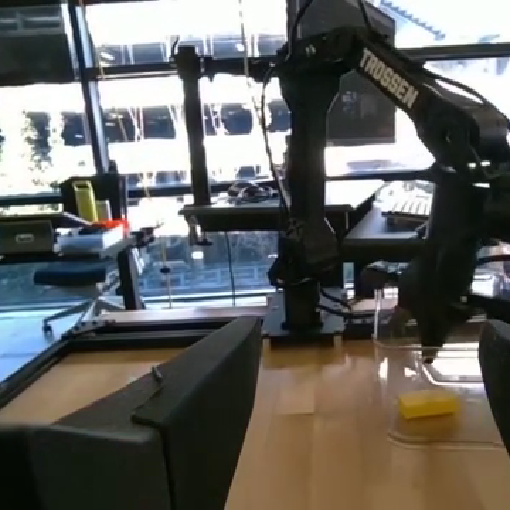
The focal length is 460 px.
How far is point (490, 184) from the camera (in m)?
0.439
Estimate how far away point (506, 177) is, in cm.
43.7
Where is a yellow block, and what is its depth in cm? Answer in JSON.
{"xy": [429, 405], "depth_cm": 51.5}
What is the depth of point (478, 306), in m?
0.474
